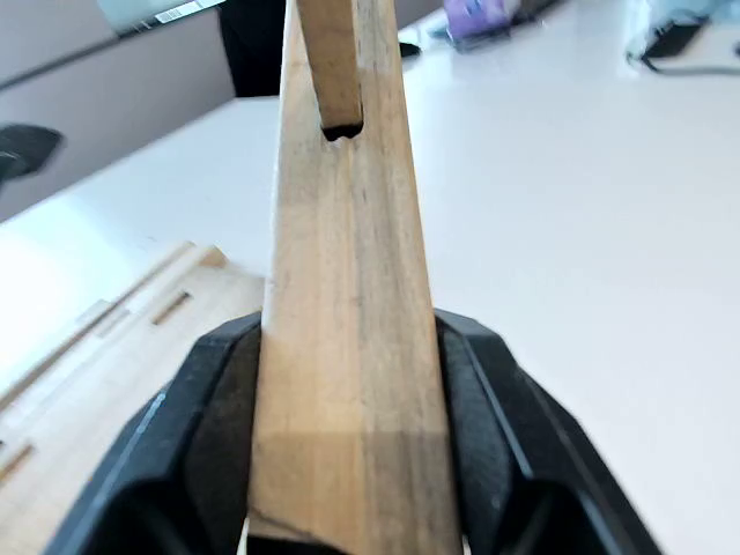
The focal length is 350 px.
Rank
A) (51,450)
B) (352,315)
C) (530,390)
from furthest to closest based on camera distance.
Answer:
(51,450) > (352,315) > (530,390)

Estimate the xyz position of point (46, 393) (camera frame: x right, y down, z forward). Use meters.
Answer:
(-0.214, 0.065, 0.235)

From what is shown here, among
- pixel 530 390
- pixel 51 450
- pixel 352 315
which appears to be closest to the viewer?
pixel 530 390

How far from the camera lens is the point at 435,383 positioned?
0.075 meters

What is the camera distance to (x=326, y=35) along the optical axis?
9.0cm

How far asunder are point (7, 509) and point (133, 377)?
8.7 cm

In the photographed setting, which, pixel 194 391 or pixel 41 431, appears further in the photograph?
pixel 41 431

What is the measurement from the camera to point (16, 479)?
7.48 inches

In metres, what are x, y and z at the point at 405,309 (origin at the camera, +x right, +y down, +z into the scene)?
(0.010, 0.003, 0.083)

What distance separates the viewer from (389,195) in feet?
0.324

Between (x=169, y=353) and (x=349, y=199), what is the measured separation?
0.613ft

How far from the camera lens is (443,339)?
8.2 centimetres

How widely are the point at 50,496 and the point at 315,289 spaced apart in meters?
0.202

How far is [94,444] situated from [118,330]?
0.321ft

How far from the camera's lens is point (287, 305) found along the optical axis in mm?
88

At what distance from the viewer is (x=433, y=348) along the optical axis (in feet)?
0.258

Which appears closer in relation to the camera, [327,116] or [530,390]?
[530,390]

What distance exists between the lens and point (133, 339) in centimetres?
24.9

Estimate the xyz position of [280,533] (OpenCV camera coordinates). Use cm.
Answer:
(-1.6, 4.4, 6.6)

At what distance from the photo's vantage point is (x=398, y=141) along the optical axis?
10.6cm

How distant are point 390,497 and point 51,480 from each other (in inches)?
8.51

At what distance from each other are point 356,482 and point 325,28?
0.106 metres
